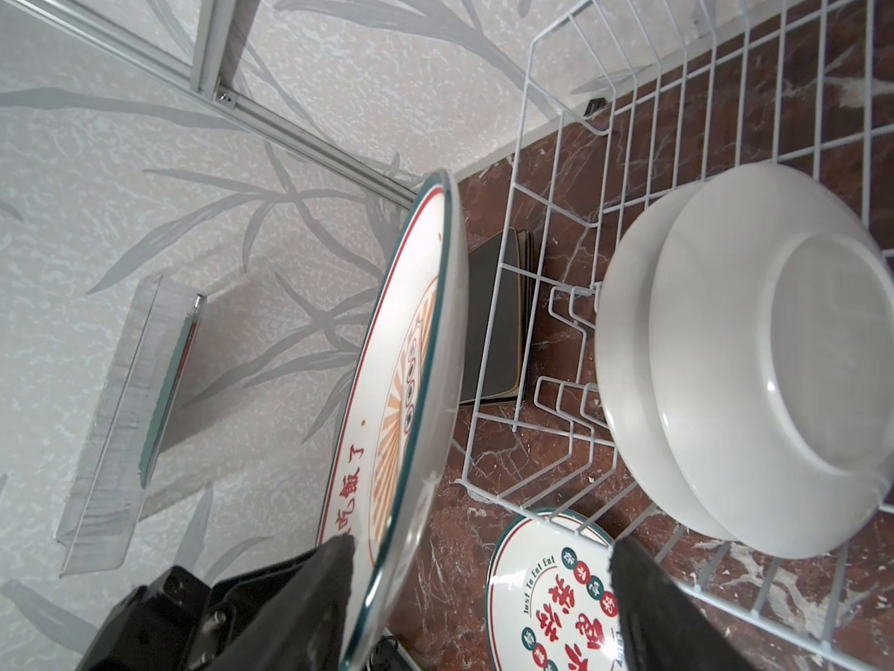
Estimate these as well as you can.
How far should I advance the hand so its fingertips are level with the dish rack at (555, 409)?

289 millimeters.

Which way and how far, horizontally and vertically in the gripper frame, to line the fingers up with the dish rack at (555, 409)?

Right by 94 millimeters; down by 174 millimeters.

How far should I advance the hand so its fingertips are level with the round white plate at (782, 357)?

85 millimeters.

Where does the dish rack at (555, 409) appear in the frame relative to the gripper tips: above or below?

Above.

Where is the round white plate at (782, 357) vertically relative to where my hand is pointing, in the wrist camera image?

Up by 4 millimeters.

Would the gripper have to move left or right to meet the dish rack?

Right.

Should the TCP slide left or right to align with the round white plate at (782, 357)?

Right.

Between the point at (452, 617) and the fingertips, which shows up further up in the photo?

The fingertips.

